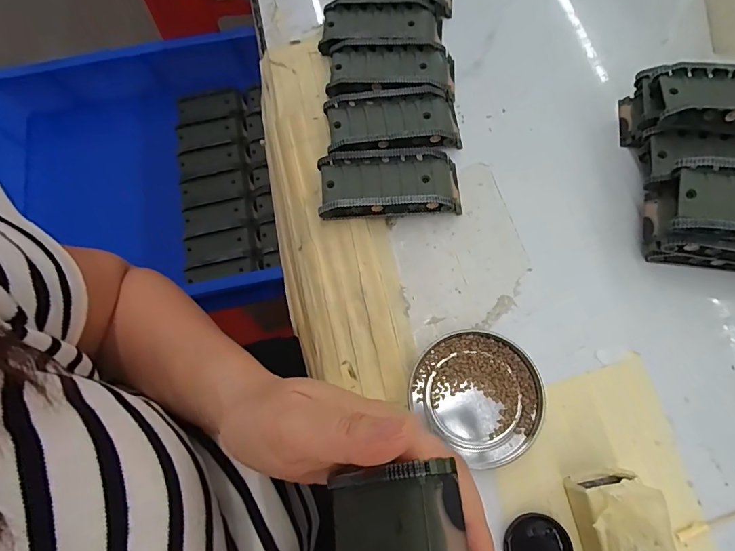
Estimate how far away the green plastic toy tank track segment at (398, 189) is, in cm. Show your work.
Edge pixels: (320, 187), (458, 181)
Real size ≈ 9.6 cm
Apparent size = √((458 - 320)² + (187 - 181)²) = 138 px
Focal length ≈ 420 px
Depth = focal length · real size / apparent size = 420 · 9.6 / 138 = 29.2 cm
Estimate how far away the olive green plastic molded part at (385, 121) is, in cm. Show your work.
Edge pixels: (327, 122), (456, 119)
Real size ≈ 9.5 cm
Apparent size = √((456 - 327)² + (122 - 119)²) = 129 px
Depth = focal length · real size / apparent size = 420 · 9.5 / 129 = 30.9 cm
